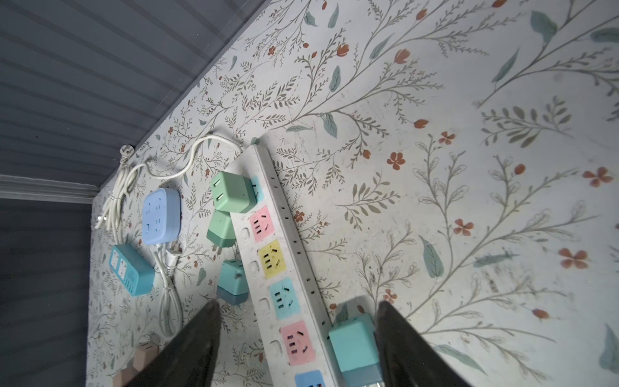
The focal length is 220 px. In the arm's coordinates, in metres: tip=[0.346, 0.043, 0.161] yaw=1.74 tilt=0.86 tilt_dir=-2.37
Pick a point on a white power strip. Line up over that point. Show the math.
White power strip: pixel (297, 345)
Going straight down, the gripper lands at: (378, 269)
Offset right in the image ~ -0.079 m
Offset up in the image ~ -0.072 m
Image right, in the arm's axes = (cos(yaw), sin(yaw)) = (cos(1.74), sin(1.74)) = (-0.168, 0.986)
Image up, in the arm's axes = (-sin(yaw), cos(yaw)) = (-0.986, -0.168)
Move = offset right * image right + offset up * image up = -0.079 * (-0.168, 0.986) + (-0.072) * (-0.986, -0.168) = (0.084, -0.066) m
Target = tip + move = (0.346, 0.043) + (0.084, -0.066) = (0.430, -0.023) m
Length of the move = sqrt(0.084**2 + (-0.066)**2) = 0.107 m
Already lined up (within 0.02 m)? 0.107 >= 0.02, so no
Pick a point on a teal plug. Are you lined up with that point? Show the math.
Teal plug: pixel (230, 186)
Going straight down, the gripper lands at: (378, 269)
Offset right in the image ~ -0.146 m
Offset up in the image ~ 0.086 m
Image right, in the arm's axes = (cos(yaw), sin(yaw)) = (cos(1.74), sin(1.74)) = (-0.168, 0.986)
Image up, in the arm's axes = (-sin(yaw), cos(yaw)) = (-0.986, -0.168)
Move = offset right * image right + offset up * image up = -0.146 * (-0.168, 0.986) + 0.086 * (-0.986, -0.168) = (-0.060, -0.158) m
Target = tip + move = (0.346, 0.043) + (-0.060, -0.158) = (0.286, -0.115) m
Length of the move = sqrt((-0.060)**2 + (-0.158)**2) = 0.169 m
Lined up (within 0.02 m)? 0.169 >= 0.02, so no
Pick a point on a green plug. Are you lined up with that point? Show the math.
Green plug: pixel (220, 234)
Going straight down, the gripper lands at: (378, 269)
Offset right in the image ~ -0.213 m
Offset up in the image ~ 0.034 m
Image right, in the arm's axes = (cos(yaw), sin(yaw)) = (cos(1.74), sin(1.74)) = (-0.168, 0.986)
Image up, in the arm's axes = (-sin(yaw), cos(yaw)) = (-0.986, -0.168)
Move = offset right * image right + offset up * image up = -0.213 * (-0.168, 0.986) + 0.034 * (-0.986, -0.168) = (0.002, -0.216) m
Target = tip + move = (0.346, 0.043) + (0.002, -0.216) = (0.348, -0.173) m
Length of the move = sqrt(0.002**2 + (-0.216)**2) = 0.216 m
Lined up (within 0.02 m)? 0.216 >= 0.02, so no
